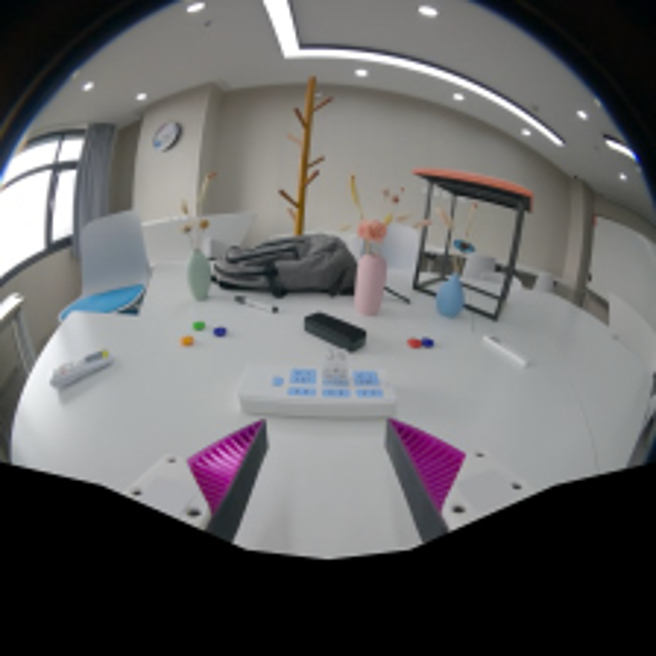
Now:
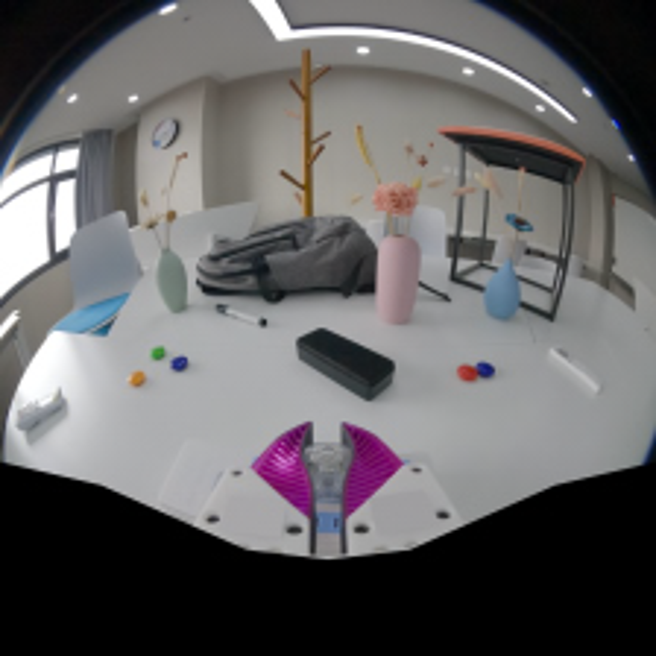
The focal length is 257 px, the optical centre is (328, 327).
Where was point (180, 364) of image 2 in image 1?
[220, 332]
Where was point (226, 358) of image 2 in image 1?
[254, 330]
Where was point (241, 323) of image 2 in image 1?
[257, 310]
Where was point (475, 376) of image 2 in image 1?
[420, 345]
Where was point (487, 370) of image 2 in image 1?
[428, 342]
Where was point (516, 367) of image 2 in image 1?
[453, 344]
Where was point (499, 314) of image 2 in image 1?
[446, 313]
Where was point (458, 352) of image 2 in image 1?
[410, 333]
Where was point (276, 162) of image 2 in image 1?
[271, 176]
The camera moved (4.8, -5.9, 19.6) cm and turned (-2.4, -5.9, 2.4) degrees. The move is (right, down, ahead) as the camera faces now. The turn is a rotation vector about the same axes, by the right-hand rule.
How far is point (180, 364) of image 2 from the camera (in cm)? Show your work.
Same point in image 1: (220, 332)
Lens distortion: too large to triangulate
Depth ≈ 33.2 cm
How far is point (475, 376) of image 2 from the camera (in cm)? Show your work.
Same point in image 1: (420, 345)
Lens distortion: too large to triangulate
Depth ≈ 30.4 cm
